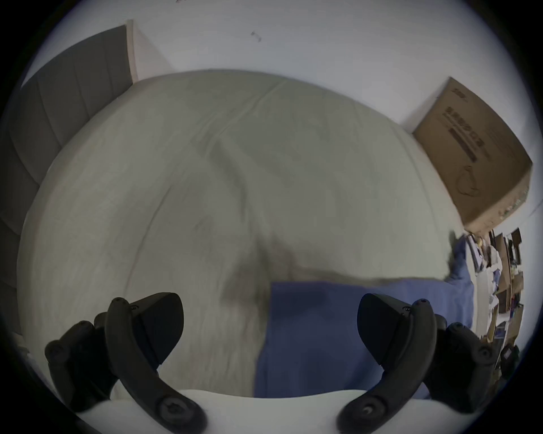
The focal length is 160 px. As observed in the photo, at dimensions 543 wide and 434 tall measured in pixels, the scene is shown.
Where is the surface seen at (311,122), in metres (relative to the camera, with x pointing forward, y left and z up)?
(0.298, -0.085, 0.204)

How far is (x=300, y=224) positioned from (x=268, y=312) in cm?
9.7

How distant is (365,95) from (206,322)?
35.99 inches

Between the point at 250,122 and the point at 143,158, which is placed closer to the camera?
the point at 143,158

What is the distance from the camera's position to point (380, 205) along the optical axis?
0.219 meters

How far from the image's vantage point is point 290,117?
0.291m

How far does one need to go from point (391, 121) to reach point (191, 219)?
91.3 cm

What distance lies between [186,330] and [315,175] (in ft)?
0.774

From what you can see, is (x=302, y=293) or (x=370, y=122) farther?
(x=370, y=122)

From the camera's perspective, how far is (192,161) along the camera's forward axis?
0.189 m

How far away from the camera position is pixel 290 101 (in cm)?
33.8

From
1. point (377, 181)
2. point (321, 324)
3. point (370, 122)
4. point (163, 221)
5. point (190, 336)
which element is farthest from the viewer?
point (370, 122)

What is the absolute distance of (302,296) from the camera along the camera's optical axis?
137 mm

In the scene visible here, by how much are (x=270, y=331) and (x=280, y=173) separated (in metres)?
0.180

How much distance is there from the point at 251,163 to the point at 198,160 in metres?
0.072

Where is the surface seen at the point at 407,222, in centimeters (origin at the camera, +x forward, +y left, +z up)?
(21.8, -23.8, -0.9)

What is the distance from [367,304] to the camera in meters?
0.073

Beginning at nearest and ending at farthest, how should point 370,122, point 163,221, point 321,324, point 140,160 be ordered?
point 321,324, point 163,221, point 140,160, point 370,122

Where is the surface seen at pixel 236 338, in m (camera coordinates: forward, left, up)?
(0.110, 0.030, -0.104)

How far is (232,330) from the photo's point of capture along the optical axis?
0.113 meters

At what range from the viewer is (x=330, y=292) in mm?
143

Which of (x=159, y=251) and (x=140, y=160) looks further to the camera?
(x=140, y=160)

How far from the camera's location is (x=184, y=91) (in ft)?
0.993
